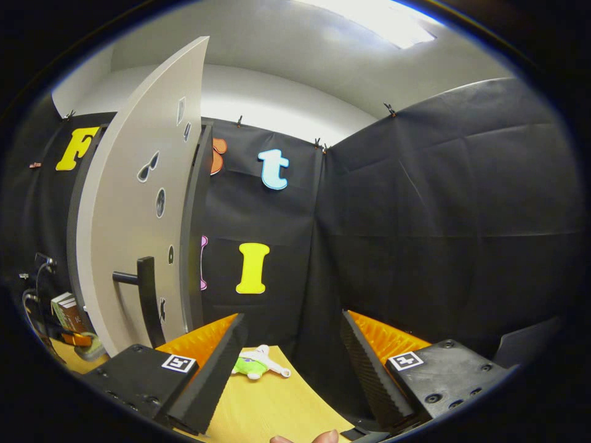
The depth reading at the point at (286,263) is 111.8 centimetres.
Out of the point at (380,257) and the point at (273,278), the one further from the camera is the point at (273,278).
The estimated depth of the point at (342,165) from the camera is 107.3 centimetres.
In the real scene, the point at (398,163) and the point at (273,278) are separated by 91.6 centimetres, point to point.
